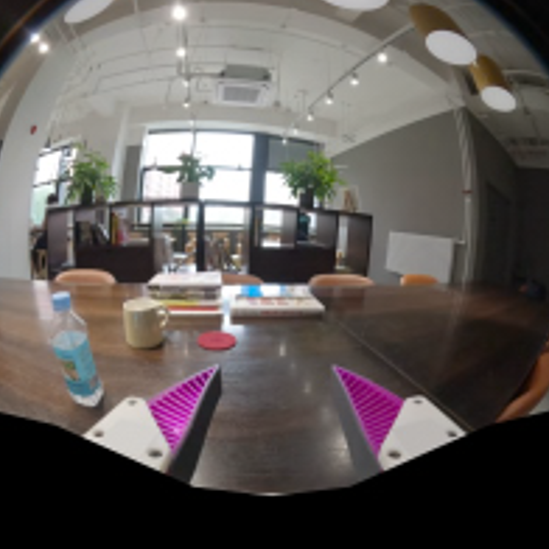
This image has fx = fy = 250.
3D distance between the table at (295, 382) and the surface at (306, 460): 7.0 inches.
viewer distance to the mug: 17.6 inches.
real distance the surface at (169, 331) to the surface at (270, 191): 242.6 inches.
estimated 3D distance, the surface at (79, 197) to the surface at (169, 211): 169.2 inches.
